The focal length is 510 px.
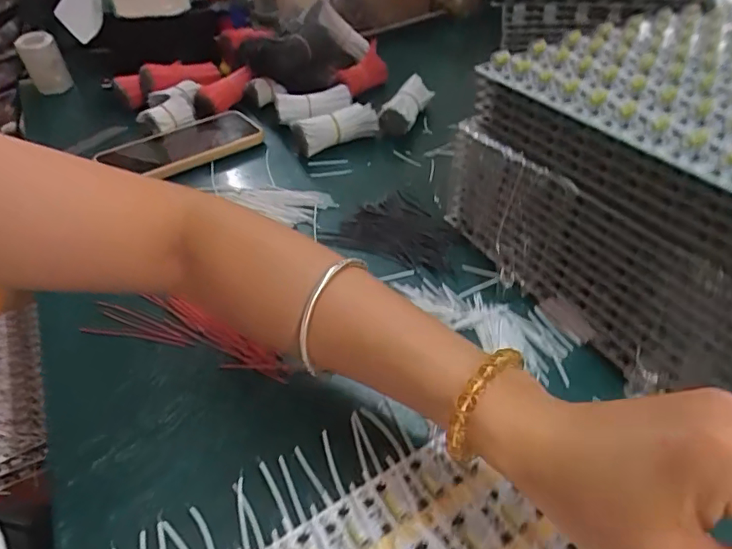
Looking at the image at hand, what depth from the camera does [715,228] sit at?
0.26 metres

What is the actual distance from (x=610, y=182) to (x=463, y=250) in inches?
4.55

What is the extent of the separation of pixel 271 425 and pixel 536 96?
0.878ft

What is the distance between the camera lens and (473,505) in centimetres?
25.3

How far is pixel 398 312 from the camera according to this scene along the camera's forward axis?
0.797 ft

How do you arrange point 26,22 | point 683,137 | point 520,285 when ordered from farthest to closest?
point 26,22
point 520,285
point 683,137

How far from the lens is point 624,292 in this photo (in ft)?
1.03

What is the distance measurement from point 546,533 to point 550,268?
178mm

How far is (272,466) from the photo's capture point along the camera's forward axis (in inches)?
10.76

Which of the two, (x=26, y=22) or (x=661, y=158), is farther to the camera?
(x=26, y=22)

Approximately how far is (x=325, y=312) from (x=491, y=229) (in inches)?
7.51

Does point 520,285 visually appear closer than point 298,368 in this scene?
No

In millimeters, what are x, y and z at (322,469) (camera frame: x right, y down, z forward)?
(-23, 105, 274)

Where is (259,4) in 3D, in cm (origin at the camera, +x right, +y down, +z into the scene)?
(-19.3, -49.0, 92.0)

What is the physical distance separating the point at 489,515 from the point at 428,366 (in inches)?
3.49

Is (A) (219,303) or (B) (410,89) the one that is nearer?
(A) (219,303)

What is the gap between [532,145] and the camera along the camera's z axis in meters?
0.36

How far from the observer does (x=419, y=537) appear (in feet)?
0.80

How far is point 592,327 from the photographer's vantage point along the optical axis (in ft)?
1.08

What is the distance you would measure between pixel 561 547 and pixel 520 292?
6.80 inches

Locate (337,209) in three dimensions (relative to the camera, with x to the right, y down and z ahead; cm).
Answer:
(-2.6, -5.9, 46.1)

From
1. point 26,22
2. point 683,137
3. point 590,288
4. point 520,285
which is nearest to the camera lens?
point 683,137

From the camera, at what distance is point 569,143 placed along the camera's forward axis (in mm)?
325
